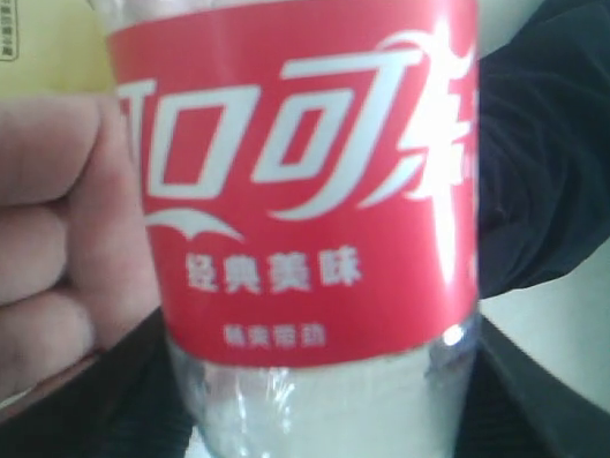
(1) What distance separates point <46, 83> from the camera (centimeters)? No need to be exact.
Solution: 15
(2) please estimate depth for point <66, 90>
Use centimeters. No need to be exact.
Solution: 15
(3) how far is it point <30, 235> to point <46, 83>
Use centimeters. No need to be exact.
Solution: 5
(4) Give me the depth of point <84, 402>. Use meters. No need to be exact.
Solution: 0.08
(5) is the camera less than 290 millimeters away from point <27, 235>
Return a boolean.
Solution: True
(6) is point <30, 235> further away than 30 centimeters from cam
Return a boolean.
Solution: False
